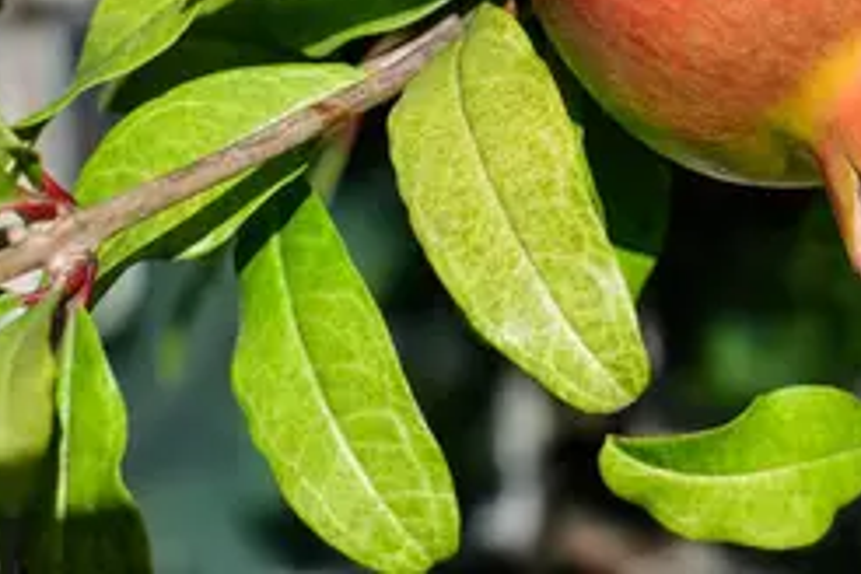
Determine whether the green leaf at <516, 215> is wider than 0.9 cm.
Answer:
yes
